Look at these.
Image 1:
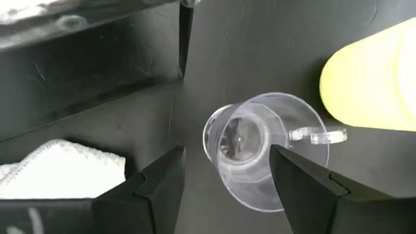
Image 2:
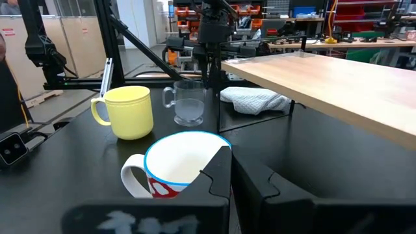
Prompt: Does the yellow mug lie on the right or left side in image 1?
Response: Right.

